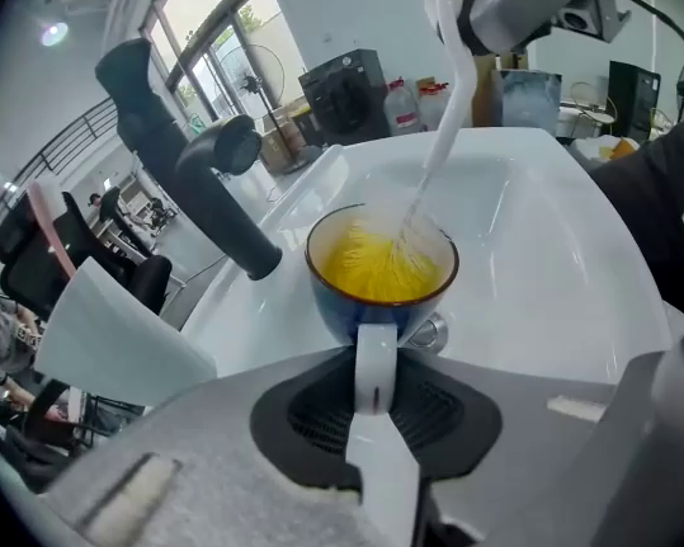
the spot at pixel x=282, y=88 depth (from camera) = 76 inches
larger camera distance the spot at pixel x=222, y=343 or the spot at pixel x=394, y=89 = the spot at pixel x=394, y=89
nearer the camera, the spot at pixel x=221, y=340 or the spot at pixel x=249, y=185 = the spot at pixel x=221, y=340
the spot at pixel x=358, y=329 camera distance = 4 inches
